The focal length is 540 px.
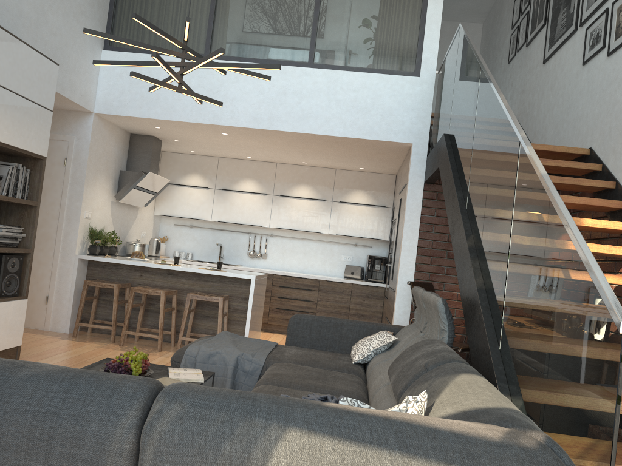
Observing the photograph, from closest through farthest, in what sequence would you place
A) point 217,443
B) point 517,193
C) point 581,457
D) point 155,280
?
point 217,443 → point 581,457 → point 517,193 → point 155,280

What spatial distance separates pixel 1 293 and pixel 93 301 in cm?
172

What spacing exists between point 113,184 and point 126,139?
63 centimetres

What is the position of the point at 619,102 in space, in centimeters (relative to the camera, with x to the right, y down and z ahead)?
(230, -98, 402)

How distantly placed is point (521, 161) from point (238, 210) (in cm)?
580

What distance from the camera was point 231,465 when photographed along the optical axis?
1263mm

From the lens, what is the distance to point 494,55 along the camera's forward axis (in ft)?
27.6

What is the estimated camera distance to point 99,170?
6.13m

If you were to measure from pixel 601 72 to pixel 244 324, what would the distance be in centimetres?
412

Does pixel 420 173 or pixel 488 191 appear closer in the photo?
pixel 488 191

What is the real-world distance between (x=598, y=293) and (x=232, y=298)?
472cm

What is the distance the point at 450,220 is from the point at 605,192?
1320 millimetres

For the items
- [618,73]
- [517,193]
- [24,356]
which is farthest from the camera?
[24,356]

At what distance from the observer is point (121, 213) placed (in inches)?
269

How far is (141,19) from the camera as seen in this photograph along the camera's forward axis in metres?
2.79

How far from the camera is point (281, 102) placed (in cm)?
571

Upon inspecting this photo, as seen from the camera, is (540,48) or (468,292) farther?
(540,48)

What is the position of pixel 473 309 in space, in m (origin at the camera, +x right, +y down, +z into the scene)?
(0.83, 0.39, 2.74)

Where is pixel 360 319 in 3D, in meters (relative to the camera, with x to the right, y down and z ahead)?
(0.67, 1.18, 7.33)

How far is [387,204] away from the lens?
301 inches

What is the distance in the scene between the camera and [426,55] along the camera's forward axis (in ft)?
18.4

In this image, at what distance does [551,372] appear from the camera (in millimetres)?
1747

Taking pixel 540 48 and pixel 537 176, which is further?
pixel 540 48
